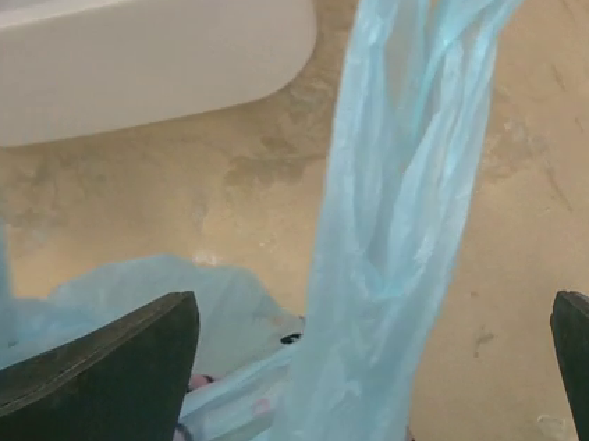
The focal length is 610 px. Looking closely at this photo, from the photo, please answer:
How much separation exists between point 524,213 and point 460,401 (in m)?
0.125

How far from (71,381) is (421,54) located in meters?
0.128

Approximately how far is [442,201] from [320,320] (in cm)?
4.8

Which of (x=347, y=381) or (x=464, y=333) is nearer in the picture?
(x=347, y=381)

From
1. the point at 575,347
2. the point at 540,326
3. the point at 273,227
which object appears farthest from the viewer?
the point at 273,227

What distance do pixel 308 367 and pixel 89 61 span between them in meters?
0.290

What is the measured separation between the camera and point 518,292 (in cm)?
35.2

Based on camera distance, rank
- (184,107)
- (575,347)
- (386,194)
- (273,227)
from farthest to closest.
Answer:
1. (184,107)
2. (273,227)
3. (386,194)
4. (575,347)

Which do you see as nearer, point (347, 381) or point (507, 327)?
point (347, 381)

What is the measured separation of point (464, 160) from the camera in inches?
6.74

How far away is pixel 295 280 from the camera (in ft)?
1.300

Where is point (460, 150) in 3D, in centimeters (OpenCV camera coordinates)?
(4.8, -2.0, 17.2)

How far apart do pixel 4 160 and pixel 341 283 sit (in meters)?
0.425

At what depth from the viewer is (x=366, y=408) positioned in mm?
169

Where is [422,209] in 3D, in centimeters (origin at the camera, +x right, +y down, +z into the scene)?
(3.7, -0.3, 16.9)

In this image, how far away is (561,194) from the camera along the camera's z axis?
371mm

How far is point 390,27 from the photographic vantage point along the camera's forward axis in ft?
0.566

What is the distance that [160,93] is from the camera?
1.439ft

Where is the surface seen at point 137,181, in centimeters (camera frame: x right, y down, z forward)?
(-11.4, -2.9, 46.7)

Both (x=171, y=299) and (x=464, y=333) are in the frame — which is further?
(x=464, y=333)

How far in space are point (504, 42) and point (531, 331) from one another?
0.730ft

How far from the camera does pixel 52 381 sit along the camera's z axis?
93 mm

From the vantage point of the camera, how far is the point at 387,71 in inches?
6.88
